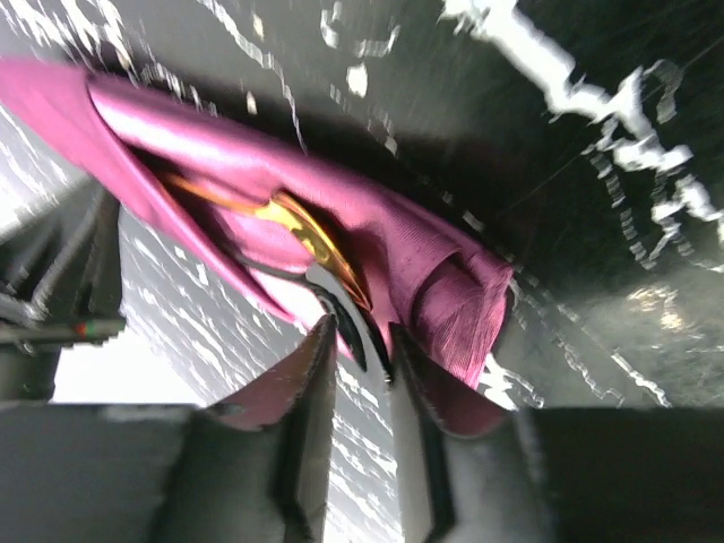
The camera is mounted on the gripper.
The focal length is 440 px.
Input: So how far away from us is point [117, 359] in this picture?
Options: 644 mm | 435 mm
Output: 644 mm
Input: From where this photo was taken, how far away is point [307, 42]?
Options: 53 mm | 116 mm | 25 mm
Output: 116 mm
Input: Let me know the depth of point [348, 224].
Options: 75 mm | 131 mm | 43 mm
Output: 131 mm
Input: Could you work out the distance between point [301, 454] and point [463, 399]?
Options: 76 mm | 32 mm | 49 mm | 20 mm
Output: 32 mm
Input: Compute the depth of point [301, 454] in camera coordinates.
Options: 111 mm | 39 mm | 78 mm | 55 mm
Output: 78 mm
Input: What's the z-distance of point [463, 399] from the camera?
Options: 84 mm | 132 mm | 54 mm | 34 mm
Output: 84 mm
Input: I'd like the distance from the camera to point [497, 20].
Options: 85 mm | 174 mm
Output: 85 mm
